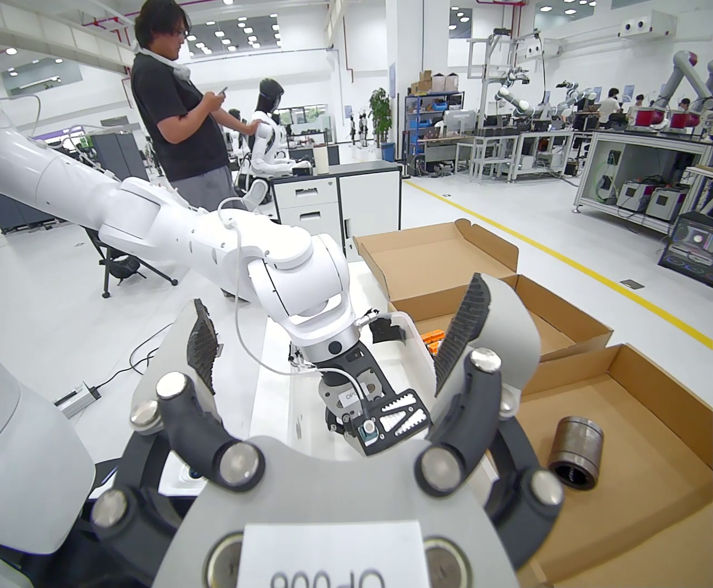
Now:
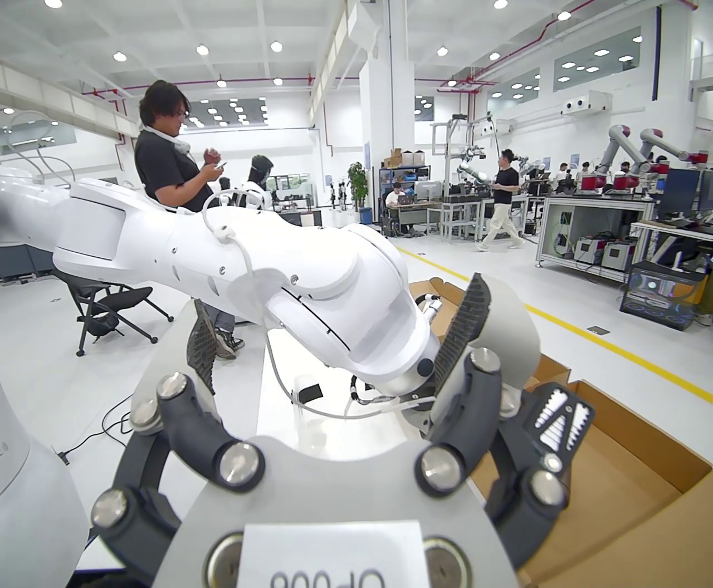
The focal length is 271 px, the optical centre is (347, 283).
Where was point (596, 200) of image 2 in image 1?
[650, 138]
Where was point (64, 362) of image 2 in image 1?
[90, 304]
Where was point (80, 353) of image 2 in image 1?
[105, 295]
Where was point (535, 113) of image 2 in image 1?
[589, 34]
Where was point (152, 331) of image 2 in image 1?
[172, 273]
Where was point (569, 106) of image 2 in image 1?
[628, 27]
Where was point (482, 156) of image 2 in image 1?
[525, 80]
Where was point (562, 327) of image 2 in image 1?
[594, 279]
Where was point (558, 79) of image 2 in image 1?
out of view
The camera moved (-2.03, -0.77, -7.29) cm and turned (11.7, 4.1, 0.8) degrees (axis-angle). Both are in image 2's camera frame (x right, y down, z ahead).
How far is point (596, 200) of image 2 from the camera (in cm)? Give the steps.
In image 1: (650, 138)
Lens distortion: too large to triangulate
Depth ≈ 277.7 cm
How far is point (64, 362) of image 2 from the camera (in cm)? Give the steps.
In image 1: (90, 304)
Lens distortion: too large to triangulate
Depth ≈ 201.7 cm
